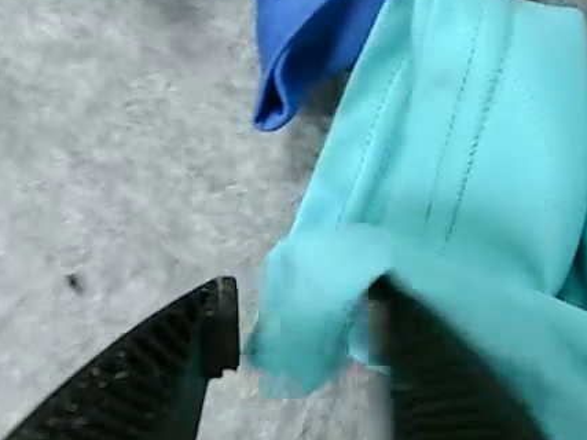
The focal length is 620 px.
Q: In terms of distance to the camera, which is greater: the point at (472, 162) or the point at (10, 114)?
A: In this photo, of the point at (472, 162) and the point at (10, 114), the more distant one is the point at (10, 114).
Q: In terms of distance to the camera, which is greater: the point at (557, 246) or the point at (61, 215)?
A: In this photo, of the point at (557, 246) and the point at (61, 215), the more distant one is the point at (61, 215).
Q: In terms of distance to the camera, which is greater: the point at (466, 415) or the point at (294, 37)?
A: In this photo, of the point at (466, 415) and the point at (294, 37), the more distant one is the point at (294, 37).
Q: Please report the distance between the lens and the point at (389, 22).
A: The distance between the camera and the point at (389, 22) comes out to 14.9 cm.
